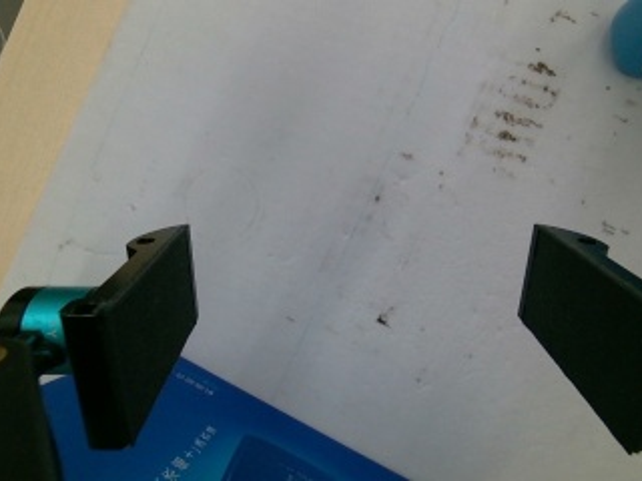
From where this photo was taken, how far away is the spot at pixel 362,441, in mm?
About 270 mm.
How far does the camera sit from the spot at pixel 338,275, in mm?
Approximately 273 mm.
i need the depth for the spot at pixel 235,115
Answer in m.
Its depth is about 0.282 m.
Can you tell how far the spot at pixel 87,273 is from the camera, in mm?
It's 293 mm away.
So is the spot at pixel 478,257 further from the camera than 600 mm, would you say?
No
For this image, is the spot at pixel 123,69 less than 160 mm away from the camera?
No
